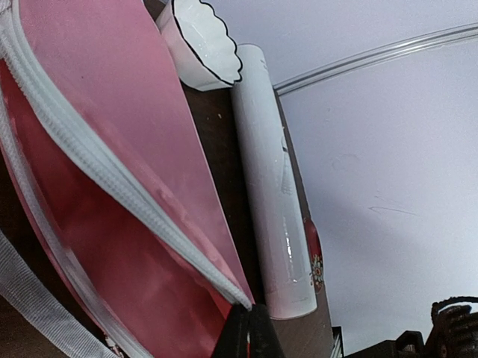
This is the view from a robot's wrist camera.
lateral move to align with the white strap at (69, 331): Left 10.0 cm
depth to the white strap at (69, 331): 10.0 cm
